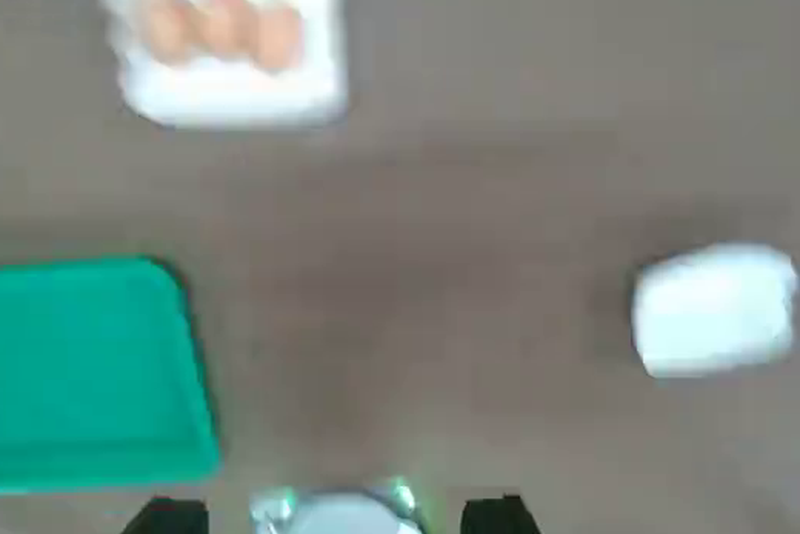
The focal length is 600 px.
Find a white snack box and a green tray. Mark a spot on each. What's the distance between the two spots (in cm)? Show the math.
White snack box: at (210, 91), depth: about 49.5 cm
Green tray: at (42, 376), depth: about 62.9 cm
Offset across the image: about 33.1 cm
Depth offset = 62.9 - 49.5 = 13.4 cm
Straight-line distance = sqrt(offset across the image^2 + depth offset^2) = sqrt(33.1^2 + 13.4^2) = 35.7 cm
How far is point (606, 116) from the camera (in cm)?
52.3
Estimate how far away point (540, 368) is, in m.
0.639
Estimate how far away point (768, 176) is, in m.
0.549
